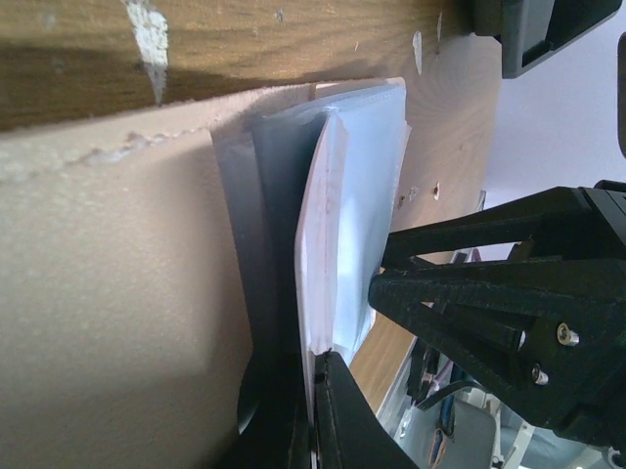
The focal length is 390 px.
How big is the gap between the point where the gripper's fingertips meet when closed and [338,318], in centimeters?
2.4

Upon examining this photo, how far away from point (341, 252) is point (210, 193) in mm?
49

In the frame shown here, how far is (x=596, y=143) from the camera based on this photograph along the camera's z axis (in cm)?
52.1

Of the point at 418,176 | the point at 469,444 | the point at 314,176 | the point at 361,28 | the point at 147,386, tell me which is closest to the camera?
the point at 147,386

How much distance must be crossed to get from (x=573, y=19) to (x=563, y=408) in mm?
233

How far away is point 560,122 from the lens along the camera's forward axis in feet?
1.739

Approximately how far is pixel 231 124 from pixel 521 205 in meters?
0.125

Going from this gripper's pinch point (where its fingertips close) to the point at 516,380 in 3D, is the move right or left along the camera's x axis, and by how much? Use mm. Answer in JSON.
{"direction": "right", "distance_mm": 73}

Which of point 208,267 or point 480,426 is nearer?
point 208,267

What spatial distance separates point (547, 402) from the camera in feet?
0.424

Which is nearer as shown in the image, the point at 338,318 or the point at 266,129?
the point at 266,129

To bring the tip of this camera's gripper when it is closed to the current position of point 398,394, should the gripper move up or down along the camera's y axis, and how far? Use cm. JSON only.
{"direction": "down", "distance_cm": 8.9}

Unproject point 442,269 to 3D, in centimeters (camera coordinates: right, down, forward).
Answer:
(4.5, 1.1, 13.2)

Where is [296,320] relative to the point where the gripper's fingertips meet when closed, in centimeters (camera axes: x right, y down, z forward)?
(-0.5, -1.2, 0.9)

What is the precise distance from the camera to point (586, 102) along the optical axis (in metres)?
0.507

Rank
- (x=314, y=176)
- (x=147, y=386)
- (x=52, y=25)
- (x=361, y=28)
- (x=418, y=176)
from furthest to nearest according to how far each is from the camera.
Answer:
(x=418, y=176), (x=361, y=28), (x=314, y=176), (x=147, y=386), (x=52, y=25)

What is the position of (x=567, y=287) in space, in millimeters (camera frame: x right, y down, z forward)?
(75, 14, 110)

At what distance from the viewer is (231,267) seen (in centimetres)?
7.6

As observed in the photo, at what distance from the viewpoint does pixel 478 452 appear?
0.846 meters

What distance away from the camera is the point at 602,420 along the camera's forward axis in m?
0.124

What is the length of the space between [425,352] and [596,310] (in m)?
0.226

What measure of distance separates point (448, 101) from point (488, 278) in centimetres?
15.0

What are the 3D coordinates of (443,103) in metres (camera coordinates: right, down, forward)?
(0.076, -0.079, 0.221)

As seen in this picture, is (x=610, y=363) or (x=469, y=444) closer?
(x=610, y=363)

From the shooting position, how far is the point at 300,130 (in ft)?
0.273

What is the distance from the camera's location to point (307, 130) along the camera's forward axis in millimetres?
85

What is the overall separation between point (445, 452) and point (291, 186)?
0.950m
